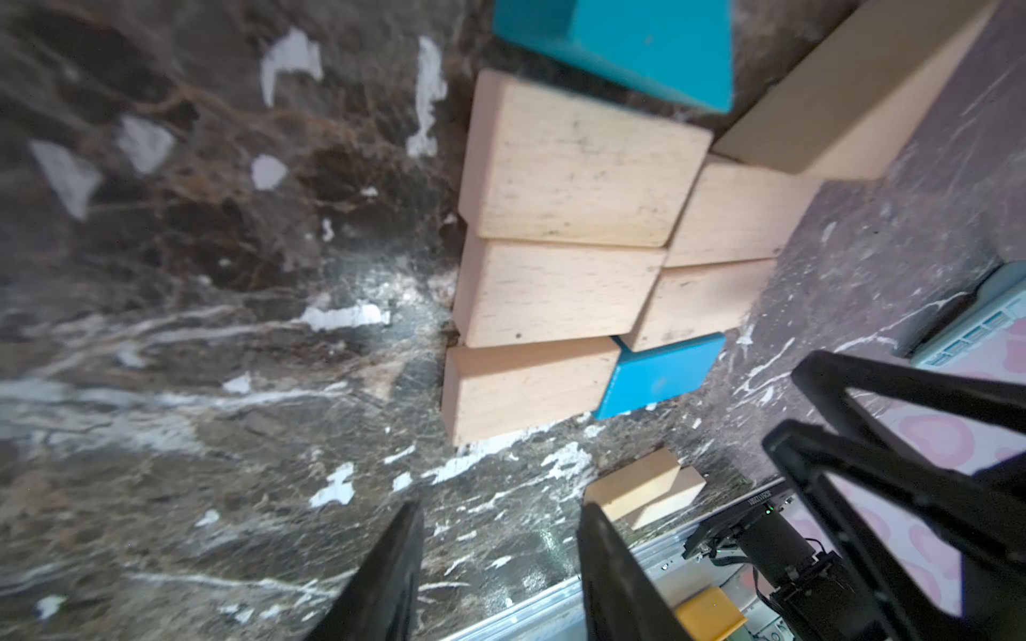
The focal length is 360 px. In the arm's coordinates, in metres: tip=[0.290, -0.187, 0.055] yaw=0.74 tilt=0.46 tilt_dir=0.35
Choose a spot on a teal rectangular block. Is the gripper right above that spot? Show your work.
Teal rectangular block: at (657, 45)
Where the gripper would land: (465, 438)
Error right in the image ≈ 0.031 m
Error up in the image ≈ 0.096 m
Image right, in the arm's axes = (cos(yaw), sin(yaw)) = (cos(0.74), sin(0.74)) = (0.738, 0.674)
Image up, in the arm's axes = (-sin(yaw), cos(yaw)) = (-0.674, 0.738)
Move = error right × image right + error up × image up = 0.031 × (0.738, 0.674) + 0.096 × (-0.674, 0.738) = (-0.042, 0.092) m
Goal = tip + move = (0.290, -0.187) + (-0.042, 0.092) = (0.248, -0.095) m
Distance to move = √((-0.042)² + 0.092²) = 0.101 m
Lined up (within 0.02 m)? 0.101 ≥ 0.02, so no
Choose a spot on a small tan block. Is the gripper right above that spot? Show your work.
Small tan block: at (578, 170)
Where the gripper would land: (465, 438)
Error right in the image ≈ 0.031 m
Error up in the image ≈ 0.075 m
Image right, in the arm's axes = (cos(yaw), sin(yaw)) = (cos(0.74), sin(0.74)) = (0.738, 0.674)
Image up, in the arm's axes = (-sin(yaw), cos(yaw)) = (-0.674, 0.738)
Move = error right × image right + error up × image up = 0.031 × (0.738, 0.674) + 0.075 × (-0.674, 0.738) = (-0.028, 0.076) m
Goal = tip + move = (0.290, -0.187) + (-0.028, 0.076) = (0.262, -0.111) m
Distance to move = √((-0.028)² + 0.076²) = 0.081 m
Lined up (within 0.02 m)? 0.081 ≥ 0.02, so no
